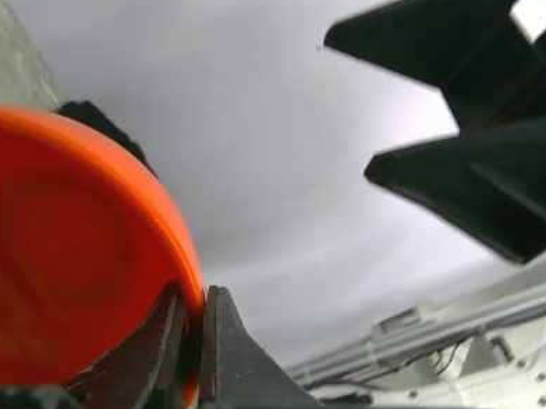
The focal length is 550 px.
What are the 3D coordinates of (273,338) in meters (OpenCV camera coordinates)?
(0.000, 0.212, 0.853)

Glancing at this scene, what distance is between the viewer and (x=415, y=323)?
877 millimetres

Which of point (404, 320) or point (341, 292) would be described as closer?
point (341, 292)

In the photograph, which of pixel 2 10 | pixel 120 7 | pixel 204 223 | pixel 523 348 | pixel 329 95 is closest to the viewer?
pixel 2 10

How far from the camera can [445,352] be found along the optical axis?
888 millimetres

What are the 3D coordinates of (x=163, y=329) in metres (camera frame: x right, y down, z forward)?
(-0.021, 0.024, 0.103)

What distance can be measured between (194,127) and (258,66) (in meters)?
0.096

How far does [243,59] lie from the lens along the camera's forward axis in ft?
1.880

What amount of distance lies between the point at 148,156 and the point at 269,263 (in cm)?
23.8

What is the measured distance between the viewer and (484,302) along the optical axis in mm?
869

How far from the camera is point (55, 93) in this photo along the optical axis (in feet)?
1.605

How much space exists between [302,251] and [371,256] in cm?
10.4

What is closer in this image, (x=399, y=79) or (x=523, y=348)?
(x=399, y=79)

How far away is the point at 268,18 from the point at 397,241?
1.219 feet

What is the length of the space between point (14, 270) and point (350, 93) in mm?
503

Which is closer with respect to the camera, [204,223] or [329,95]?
[329,95]

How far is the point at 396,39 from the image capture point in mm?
276

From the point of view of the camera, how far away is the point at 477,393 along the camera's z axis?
1.651ft

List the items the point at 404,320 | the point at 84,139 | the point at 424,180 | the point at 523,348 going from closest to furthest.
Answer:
the point at 84,139 < the point at 424,180 < the point at 523,348 < the point at 404,320

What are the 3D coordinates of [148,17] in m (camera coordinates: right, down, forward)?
(-0.121, -0.181, 0.527)

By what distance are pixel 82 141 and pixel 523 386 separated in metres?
0.494

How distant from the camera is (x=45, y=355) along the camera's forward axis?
17.4 cm

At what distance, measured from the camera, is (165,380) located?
80 millimetres
